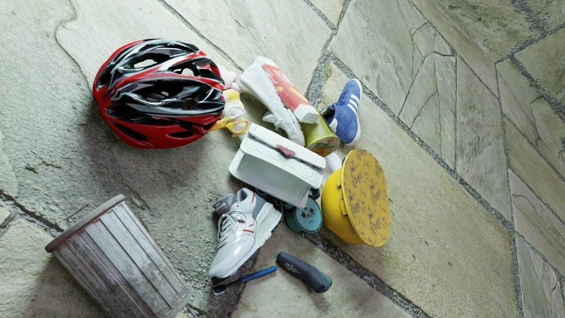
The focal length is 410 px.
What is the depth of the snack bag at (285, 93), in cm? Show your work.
Opposite edges: (257, 57), (314, 123)
Physical size parallel to the image plane ≈ 22.8 cm
Apparent size = sqrt((314 - 257)^2 + (123 - 57)^2) = 87 px
Distance = focal length * physical size / apparent size = 410 * 22.8 / 87 = 107.4 cm
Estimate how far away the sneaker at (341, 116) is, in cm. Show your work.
Opposite edges: (350, 79), (348, 145)
Physical size parallel to the image plane ≈ 20.0 cm
Apparent size = sqrt((350 - 348)^2 + (145 - 79)^2) = 66 px
Distance = focal length * physical size / apparent size = 410 * 20.0 / 66 = 124.2 cm
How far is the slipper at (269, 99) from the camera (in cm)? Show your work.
Opposite edges: (253, 62), (303, 146)
Physical size parallel to the image plane ≈ 25.0 cm
Apparent size = sqrt((303 - 253)^2 + (146 - 62)^2) = 98 px
Distance = focal length * physical size / apparent size = 410 * 25.0 / 98 = 104.6 cm
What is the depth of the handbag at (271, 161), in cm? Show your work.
Opposite edges: (239, 147), (319, 187)
Physical size parallel to the image plane ≈ 20.5 cm
Apparent size = sqrt((319 - 239)^2 + (187 - 147)^2) = 89 px
Distance = focal length * physical size / apparent size = 410 * 20.5 / 89 = 94.4 cm
